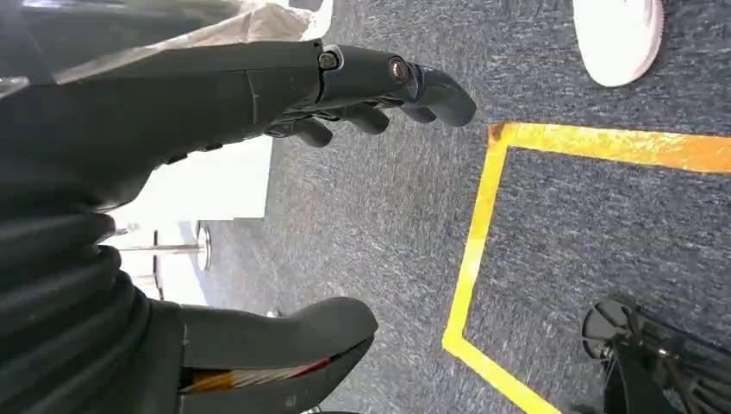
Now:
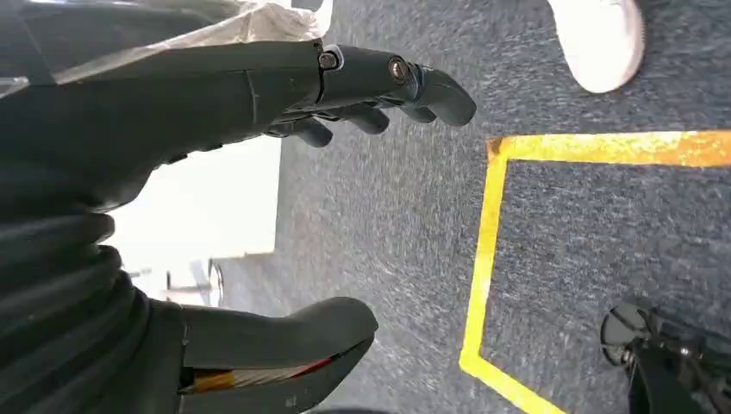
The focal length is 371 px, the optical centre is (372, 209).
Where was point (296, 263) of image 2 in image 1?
[286, 231]
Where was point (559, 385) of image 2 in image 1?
[537, 371]
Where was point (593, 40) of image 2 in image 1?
[610, 30]
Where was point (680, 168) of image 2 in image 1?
[681, 171]
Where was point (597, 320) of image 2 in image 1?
[581, 313]
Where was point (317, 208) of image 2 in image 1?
[310, 177]
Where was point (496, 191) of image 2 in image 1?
[494, 177]
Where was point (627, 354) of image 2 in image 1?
[608, 349]
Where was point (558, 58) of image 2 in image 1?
[570, 45]
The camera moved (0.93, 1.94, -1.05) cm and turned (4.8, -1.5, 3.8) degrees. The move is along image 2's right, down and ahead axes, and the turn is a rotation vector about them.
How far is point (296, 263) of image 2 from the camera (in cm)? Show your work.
Match in image 1: (286, 231)
Lens distortion: small
Corrected for the turn = (286, 231) rotated by (-4.8, 1.5, -3.8) degrees = (298, 268)
Disparity in y = 268 − 263 = 5 px, too small to triangulate
Depth by eye ≈ 170.5 cm
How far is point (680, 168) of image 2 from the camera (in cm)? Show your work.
Match in image 1: (681, 171)
Lens distortion: small
Corrected for the turn = (681, 171) rotated by (-4.8, 1.5, -3.8) degrees = (693, 181)
Disparity in x = 693 − 680 = 13 px
Pixels from centre = 693 − 372 = 321 px
Depth = (focal length × move right − pixels from centre × move ahead) ÷ disparity = (371 × 0.93 − 321 × (-1.05)) ÷ 13 = (345.03 − (-337.05)) ÷ 13 = 682.08 ÷ 13 = 52.5 cm
